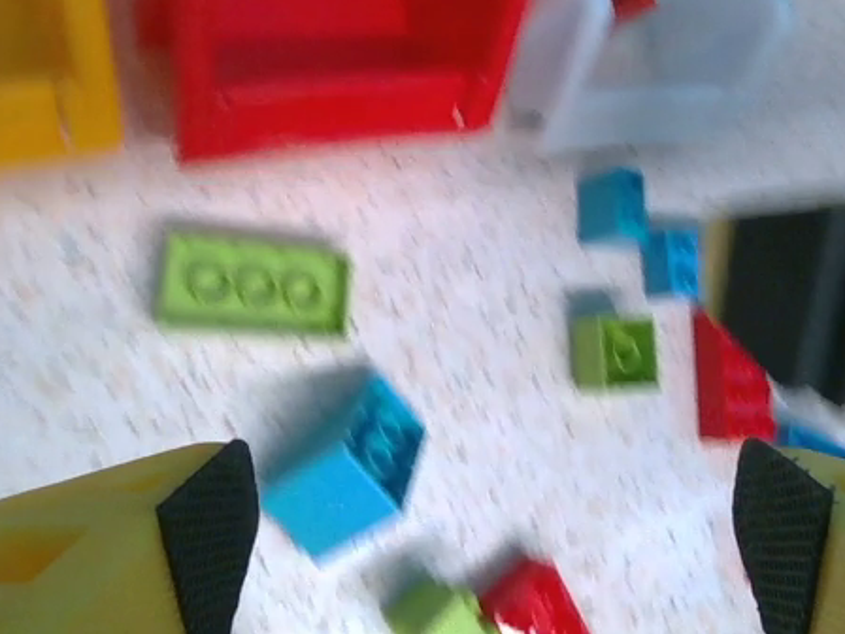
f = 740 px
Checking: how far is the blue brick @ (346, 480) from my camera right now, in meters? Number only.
0.233

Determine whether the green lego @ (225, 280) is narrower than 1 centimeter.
No

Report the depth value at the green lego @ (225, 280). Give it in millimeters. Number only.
251

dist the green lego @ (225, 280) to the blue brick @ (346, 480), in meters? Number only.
0.079

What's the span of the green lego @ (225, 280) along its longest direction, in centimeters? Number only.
6.4

